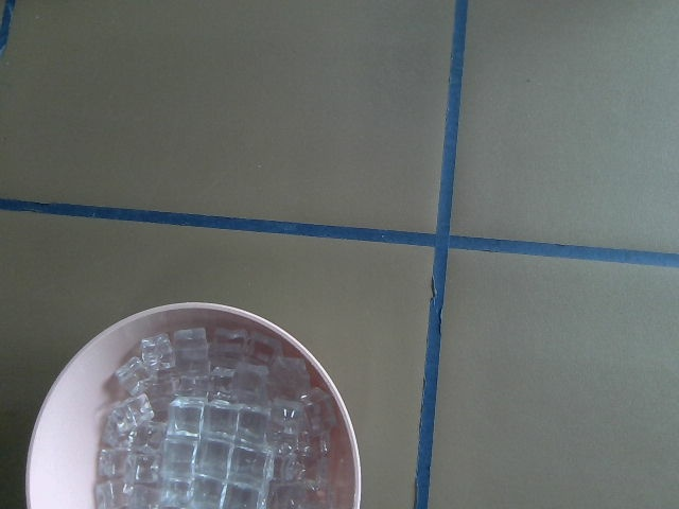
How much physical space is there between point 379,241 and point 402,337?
0.078 meters

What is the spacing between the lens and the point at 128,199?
16.29 inches

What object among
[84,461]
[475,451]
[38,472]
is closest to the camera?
[38,472]

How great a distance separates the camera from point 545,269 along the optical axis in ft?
1.236

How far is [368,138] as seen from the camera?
40.0cm

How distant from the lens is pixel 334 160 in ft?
1.316

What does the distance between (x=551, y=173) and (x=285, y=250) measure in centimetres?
21.8

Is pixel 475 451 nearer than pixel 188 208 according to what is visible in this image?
Yes

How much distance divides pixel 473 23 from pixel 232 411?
354 millimetres

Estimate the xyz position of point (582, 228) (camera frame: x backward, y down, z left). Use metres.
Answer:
(-0.378, -0.019, -0.186)

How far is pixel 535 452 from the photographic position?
36.3cm

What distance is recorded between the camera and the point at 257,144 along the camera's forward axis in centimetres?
40.9

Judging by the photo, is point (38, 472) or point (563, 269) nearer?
point (38, 472)

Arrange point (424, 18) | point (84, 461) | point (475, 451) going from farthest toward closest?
point (424, 18)
point (475, 451)
point (84, 461)

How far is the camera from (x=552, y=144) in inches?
15.21

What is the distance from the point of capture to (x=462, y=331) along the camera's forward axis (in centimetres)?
37.7

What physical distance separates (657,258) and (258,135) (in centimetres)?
32.7

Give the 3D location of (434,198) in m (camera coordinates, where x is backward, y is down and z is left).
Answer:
(-0.390, -0.043, -0.074)

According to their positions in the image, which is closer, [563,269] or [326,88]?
[563,269]

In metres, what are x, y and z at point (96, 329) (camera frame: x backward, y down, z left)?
(-0.404, 0.063, 0.202)

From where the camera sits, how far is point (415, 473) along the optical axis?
36.8cm

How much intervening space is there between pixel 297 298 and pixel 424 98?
0.193 metres

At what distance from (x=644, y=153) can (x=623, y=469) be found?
9.38 inches
